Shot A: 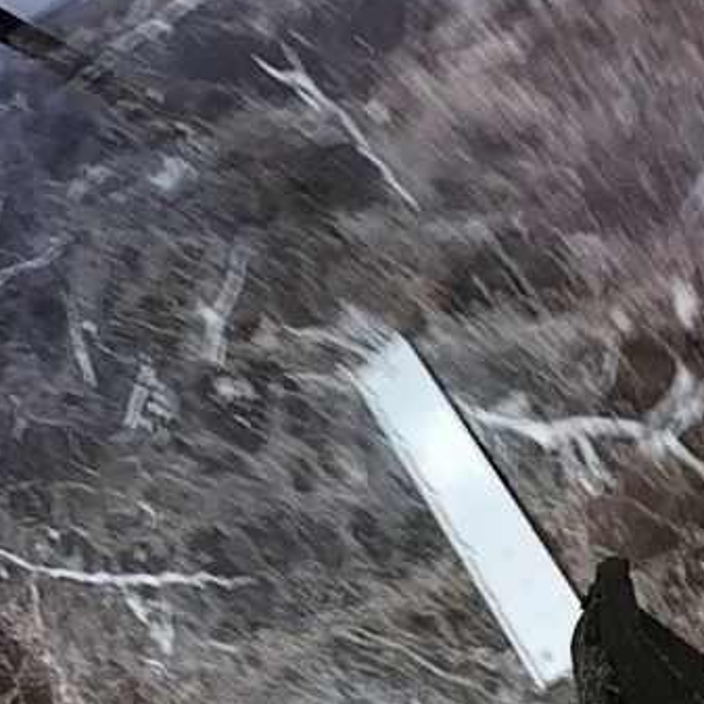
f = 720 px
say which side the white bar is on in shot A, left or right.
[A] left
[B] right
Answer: [B] right
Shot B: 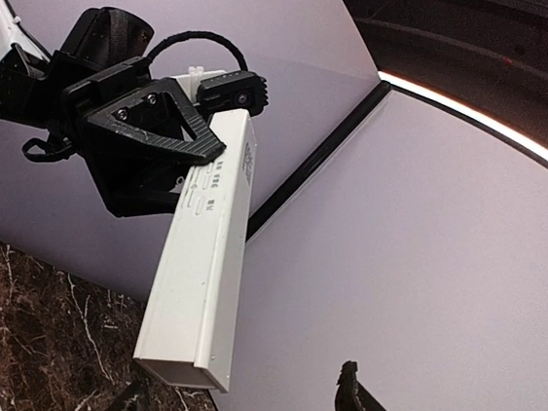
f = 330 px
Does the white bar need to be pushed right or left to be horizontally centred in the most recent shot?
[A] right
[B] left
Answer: [A] right
